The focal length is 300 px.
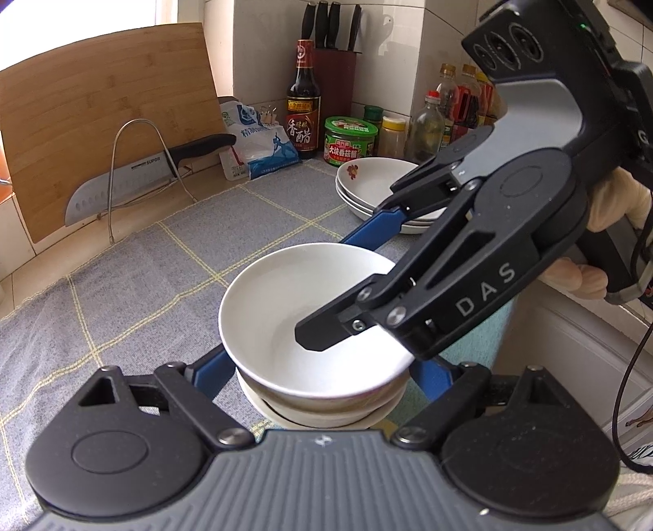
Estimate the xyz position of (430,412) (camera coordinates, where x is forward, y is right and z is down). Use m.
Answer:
(0.069, 0.027, 0.035)

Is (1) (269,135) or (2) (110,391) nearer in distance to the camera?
(2) (110,391)

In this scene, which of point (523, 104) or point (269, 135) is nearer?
point (523, 104)

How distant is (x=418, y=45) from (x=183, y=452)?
667mm

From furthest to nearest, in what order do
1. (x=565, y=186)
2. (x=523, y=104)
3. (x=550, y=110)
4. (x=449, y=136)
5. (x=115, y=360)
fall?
(x=449, y=136) > (x=115, y=360) > (x=523, y=104) > (x=550, y=110) > (x=565, y=186)

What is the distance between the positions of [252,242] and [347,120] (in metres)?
0.354

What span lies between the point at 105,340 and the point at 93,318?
3.8 cm

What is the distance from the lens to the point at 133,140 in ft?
1.100

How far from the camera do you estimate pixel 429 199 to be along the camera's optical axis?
0.562 feet

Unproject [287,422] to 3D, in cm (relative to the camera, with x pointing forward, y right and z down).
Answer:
(13.7, -1.7, 7.2)

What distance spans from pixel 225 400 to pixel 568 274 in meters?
0.233

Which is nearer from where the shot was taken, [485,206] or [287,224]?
[485,206]

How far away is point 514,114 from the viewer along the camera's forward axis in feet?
0.401

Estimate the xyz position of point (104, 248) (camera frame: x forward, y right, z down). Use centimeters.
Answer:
(33.6, -29.3, -3.5)

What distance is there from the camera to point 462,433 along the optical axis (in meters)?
0.057

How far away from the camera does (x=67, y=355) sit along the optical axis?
0.695ft

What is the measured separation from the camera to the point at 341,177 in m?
0.417

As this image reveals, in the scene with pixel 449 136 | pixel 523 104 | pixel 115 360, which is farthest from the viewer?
pixel 449 136

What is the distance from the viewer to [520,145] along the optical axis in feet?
0.332

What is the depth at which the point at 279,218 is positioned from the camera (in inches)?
15.95

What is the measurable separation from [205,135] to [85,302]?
31.4 centimetres

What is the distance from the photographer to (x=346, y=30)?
1.660 feet

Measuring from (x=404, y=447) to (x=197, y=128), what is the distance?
0.500 m
